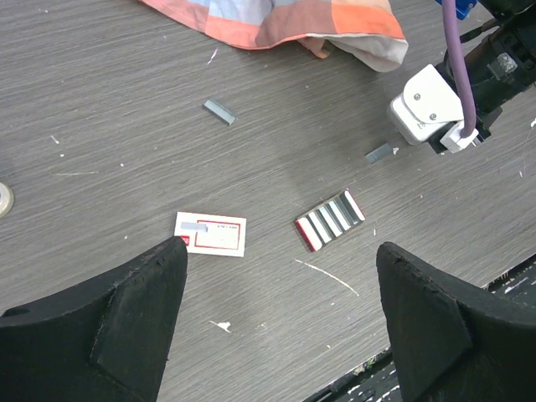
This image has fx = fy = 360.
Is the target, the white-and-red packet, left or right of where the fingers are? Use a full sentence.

The white-and-red packet lies to the gripper's left.

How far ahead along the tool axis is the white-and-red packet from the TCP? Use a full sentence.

The fingertips would draw even with the white-and-red packet after a forward move of 123 millimeters.

